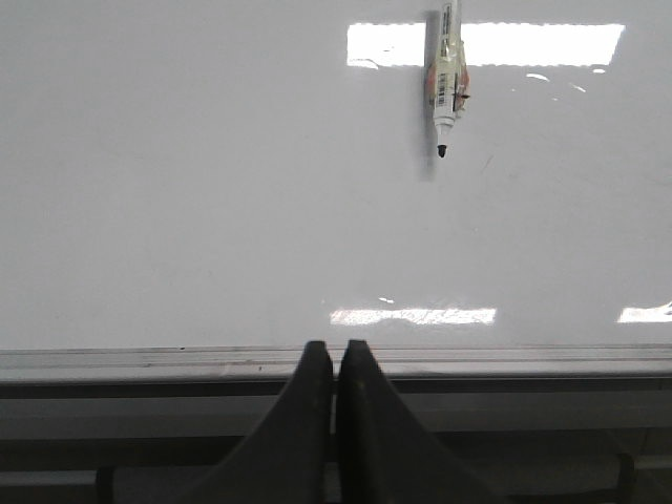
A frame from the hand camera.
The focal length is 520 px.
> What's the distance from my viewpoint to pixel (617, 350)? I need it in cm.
34 cm
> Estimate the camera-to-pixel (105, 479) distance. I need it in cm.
37 cm
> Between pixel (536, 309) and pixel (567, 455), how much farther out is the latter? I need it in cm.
5 cm
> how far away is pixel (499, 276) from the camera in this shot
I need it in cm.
35 cm
